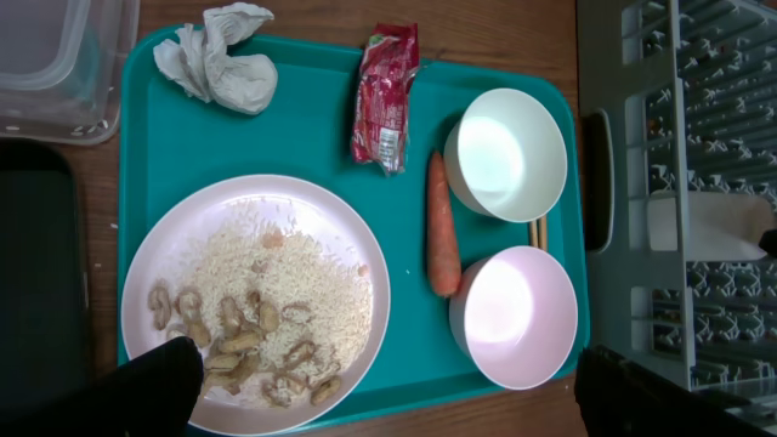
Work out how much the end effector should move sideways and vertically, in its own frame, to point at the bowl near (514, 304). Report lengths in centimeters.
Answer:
Right by 11.8 cm; down by 16.3 cm
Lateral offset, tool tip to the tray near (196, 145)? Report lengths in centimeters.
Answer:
Left by 14.5 cm
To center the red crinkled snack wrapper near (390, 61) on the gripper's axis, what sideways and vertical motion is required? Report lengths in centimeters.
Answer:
Right by 0.1 cm; up by 4.6 cm
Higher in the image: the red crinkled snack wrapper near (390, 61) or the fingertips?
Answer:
The red crinkled snack wrapper near (390, 61)
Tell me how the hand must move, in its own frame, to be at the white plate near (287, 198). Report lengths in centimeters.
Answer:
Left by 7.8 cm; down by 4.7 cm; forward by 20.9 cm
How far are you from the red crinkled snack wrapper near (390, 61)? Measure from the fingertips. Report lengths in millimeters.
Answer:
295 mm
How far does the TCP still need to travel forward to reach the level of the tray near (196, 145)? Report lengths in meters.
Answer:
0.219 m
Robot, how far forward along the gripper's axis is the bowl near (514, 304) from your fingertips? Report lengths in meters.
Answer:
0.229 m
